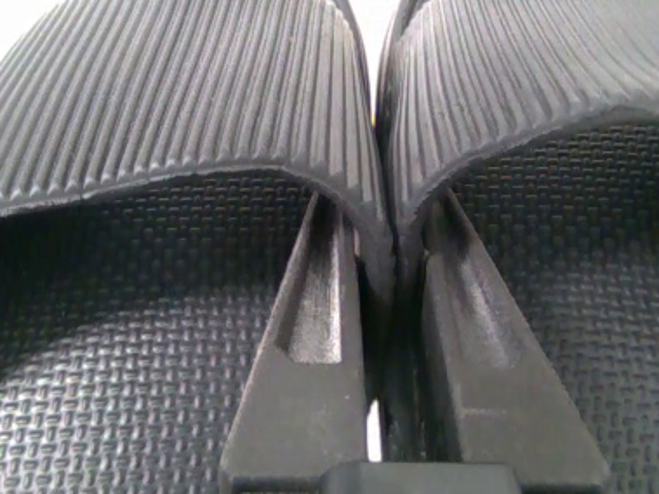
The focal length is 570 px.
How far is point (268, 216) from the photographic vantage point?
116 millimetres

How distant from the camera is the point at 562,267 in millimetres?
111

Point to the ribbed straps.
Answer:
[188, 100]

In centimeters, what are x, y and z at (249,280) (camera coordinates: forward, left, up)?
(10.8, 1.5, -0.6)

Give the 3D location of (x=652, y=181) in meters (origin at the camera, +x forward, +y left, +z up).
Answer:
(0.118, -0.069, 0.014)

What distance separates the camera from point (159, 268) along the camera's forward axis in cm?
10.9

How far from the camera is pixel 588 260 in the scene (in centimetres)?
11.1

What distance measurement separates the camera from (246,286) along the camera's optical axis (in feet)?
0.35

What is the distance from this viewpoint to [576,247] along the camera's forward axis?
113 millimetres

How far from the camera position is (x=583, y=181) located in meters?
0.12

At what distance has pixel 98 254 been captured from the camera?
0.11m
